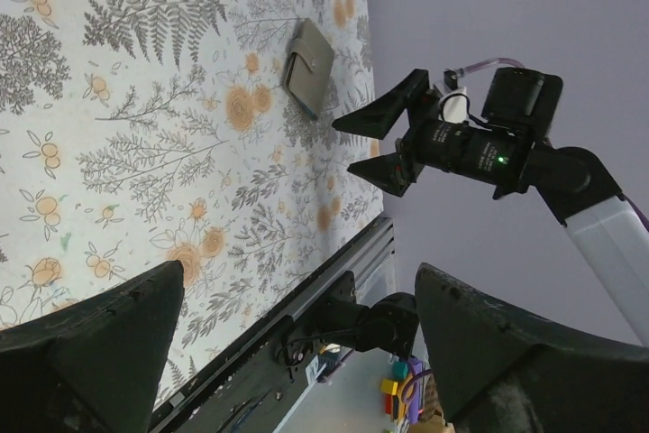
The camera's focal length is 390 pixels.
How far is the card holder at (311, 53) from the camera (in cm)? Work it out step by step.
True span ≈ 11.2 cm
Edge pixels: (301, 108), (317, 26)
Apparent span = √((317 − 301)² + (108 − 26)²) = 84 px
Distance from the camera = focal length × true span ÷ apparent span = 390 × 11.2 ÷ 84 = 52.0 cm
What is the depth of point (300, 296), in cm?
52.9
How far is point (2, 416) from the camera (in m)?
0.061
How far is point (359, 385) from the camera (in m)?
0.714
